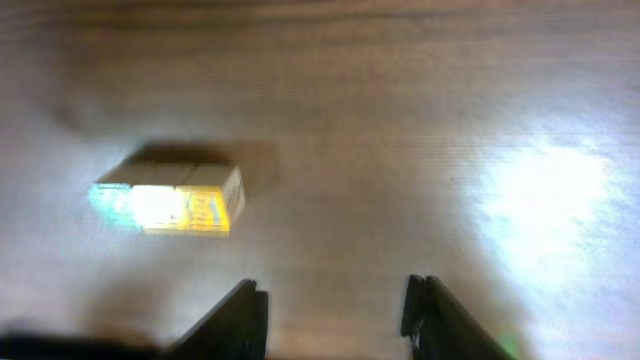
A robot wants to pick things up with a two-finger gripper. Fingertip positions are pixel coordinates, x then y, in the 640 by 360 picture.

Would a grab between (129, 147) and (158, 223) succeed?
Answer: Yes

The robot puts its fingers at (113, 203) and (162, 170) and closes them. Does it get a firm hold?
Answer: No

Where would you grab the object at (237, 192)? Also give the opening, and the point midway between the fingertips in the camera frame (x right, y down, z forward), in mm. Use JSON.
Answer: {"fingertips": [[222, 143], [243, 230]], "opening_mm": 71, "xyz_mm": [-57, 8, 223]}

